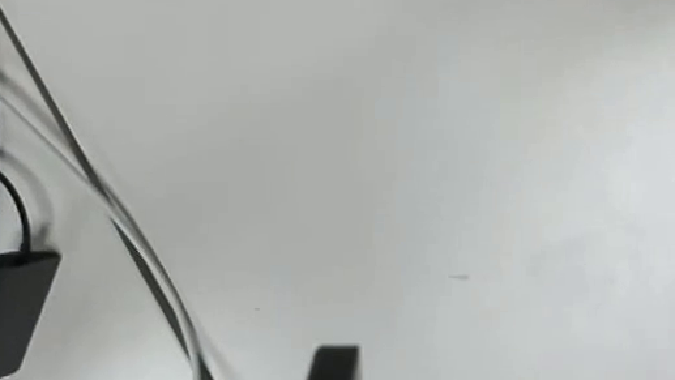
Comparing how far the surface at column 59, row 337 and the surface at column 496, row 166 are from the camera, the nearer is the surface at column 496, row 166.
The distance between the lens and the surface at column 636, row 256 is 491 mm.
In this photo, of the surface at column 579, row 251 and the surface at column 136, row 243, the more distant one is the surface at column 136, row 243.
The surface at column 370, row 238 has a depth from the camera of 556 mm.
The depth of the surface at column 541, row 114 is 496 mm.
